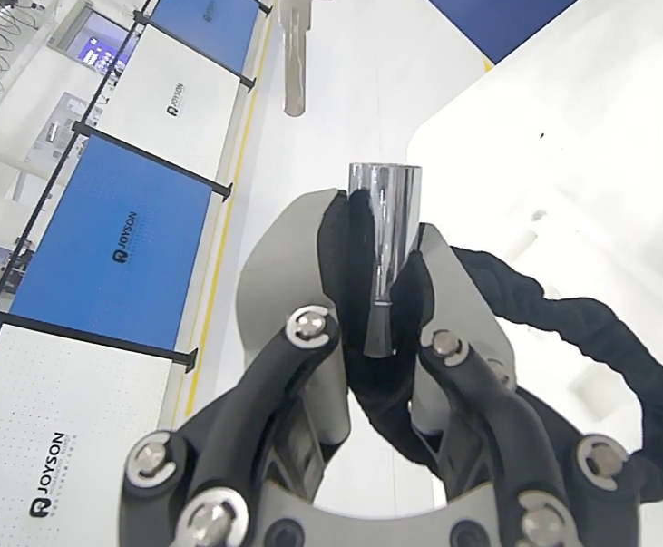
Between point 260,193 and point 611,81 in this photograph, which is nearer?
point 611,81

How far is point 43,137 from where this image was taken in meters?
4.67

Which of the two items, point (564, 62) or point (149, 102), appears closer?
point (564, 62)

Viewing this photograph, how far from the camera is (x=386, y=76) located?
220.8cm

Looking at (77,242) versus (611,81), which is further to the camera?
(77,242)

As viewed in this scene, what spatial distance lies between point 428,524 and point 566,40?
2.229 feet

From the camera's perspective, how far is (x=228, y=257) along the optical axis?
3.25 meters

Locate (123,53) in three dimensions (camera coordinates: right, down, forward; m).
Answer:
(-1.839, -1.932, 3.831)

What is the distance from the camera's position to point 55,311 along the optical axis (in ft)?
8.64

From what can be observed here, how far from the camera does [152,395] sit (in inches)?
109.42

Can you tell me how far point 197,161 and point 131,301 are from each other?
56.29 inches

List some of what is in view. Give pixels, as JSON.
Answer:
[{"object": "cable lock", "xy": [385, 231]}, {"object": "silver key", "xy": [295, 59]}]

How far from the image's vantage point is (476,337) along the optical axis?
88 millimetres

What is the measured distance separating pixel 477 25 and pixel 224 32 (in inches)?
183.81

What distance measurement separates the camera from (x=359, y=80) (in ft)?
8.09

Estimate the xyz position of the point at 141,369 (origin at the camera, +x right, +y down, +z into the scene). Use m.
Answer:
(-1.139, 0.576, 2.793)

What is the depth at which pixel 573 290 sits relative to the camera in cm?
40.6

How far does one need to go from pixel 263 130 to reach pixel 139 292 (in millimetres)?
1620
